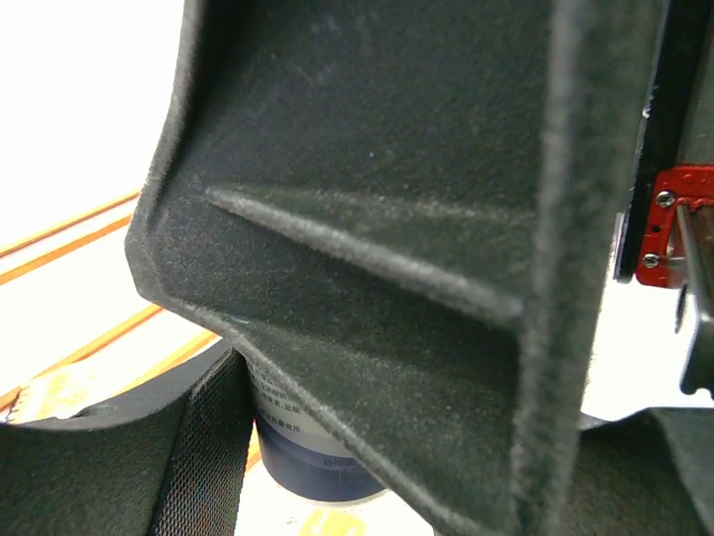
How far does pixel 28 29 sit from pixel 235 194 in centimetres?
55.8

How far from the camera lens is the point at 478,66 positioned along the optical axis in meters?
0.037

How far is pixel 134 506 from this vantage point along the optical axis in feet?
0.240

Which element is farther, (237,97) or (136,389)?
(136,389)

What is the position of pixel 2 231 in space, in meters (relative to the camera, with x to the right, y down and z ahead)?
(-0.411, -0.048, 0.496)

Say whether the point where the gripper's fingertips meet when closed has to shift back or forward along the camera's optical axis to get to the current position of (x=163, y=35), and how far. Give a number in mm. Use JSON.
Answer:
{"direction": "forward", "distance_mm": 353}

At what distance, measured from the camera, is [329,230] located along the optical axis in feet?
0.153

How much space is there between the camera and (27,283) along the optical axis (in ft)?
1.728

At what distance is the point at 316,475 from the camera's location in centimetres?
10.9

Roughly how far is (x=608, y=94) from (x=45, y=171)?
0.609 m

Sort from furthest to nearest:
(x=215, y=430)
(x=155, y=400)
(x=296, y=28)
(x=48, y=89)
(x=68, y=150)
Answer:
1. (x=68, y=150)
2. (x=48, y=89)
3. (x=215, y=430)
4. (x=155, y=400)
5. (x=296, y=28)

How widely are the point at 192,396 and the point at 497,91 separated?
8.7 centimetres

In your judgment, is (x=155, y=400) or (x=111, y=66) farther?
(x=111, y=66)

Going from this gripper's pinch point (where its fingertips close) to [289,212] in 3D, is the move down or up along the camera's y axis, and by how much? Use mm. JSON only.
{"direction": "up", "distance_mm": 25}

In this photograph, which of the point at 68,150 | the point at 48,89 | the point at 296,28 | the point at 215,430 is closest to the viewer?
the point at 296,28

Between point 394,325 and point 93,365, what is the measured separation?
1.608ft

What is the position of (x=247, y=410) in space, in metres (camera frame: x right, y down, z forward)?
(-0.032, 0.038, 0.121)

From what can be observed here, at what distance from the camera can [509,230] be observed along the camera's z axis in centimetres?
4.0

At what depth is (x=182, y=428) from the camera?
0.092 m

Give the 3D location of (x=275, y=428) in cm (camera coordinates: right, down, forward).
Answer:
(-2.1, 3.8, 10.8)

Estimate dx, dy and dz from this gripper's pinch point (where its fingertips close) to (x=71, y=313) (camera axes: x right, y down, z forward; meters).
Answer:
(-0.371, 0.033, 0.417)

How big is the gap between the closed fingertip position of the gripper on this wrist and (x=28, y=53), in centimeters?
51.6

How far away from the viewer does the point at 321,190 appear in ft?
0.158

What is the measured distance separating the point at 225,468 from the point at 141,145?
1.717 feet

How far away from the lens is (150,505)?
79mm

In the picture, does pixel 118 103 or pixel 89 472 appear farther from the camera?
pixel 118 103

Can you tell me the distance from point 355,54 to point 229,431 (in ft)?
0.324
